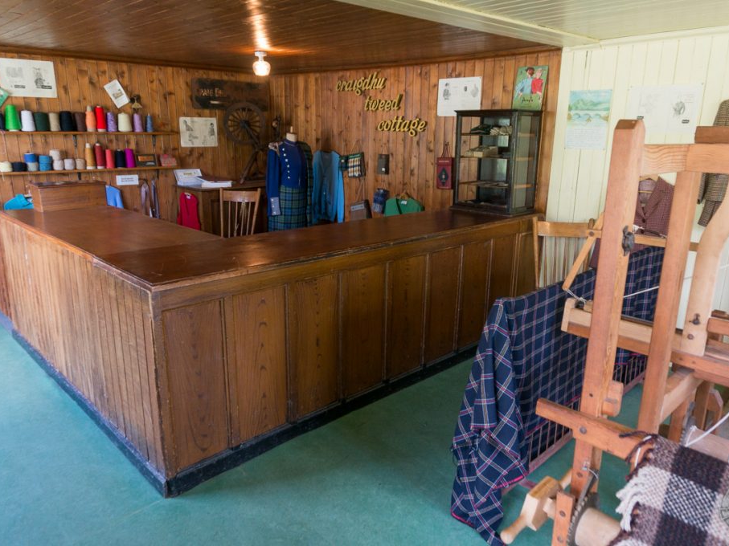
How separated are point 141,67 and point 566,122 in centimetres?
418

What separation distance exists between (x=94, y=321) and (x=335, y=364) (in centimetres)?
125

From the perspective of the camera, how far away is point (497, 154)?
408cm

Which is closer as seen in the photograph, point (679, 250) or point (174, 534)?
point (679, 250)

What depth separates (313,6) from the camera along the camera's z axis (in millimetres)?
3094

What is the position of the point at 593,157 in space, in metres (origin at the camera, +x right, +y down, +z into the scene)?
(1.66, -0.84, 3.88)

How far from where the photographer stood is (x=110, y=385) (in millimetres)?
2687

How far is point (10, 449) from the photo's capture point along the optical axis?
8.88 feet

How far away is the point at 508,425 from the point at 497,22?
2.24 metres

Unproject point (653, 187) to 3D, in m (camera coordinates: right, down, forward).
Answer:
(1.92, -0.57, 3.55)

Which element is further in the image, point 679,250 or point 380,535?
point 380,535

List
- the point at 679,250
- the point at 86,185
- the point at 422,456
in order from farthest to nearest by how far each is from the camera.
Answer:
the point at 86,185
the point at 422,456
the point at 679,250

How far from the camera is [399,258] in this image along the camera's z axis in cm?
311

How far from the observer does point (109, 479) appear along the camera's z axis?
2475 mm

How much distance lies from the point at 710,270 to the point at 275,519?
6.09 ft

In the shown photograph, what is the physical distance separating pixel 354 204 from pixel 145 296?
3.59 m

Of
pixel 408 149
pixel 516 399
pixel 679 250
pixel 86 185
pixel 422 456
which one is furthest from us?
pixel 408 149

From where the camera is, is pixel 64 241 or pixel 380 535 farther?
pixel 64 241

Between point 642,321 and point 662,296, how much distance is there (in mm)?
211

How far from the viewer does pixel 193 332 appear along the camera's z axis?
229cm

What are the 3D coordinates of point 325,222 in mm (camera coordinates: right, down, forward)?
(-464, -593, 6339)

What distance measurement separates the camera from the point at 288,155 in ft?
18.8

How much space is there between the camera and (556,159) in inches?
161
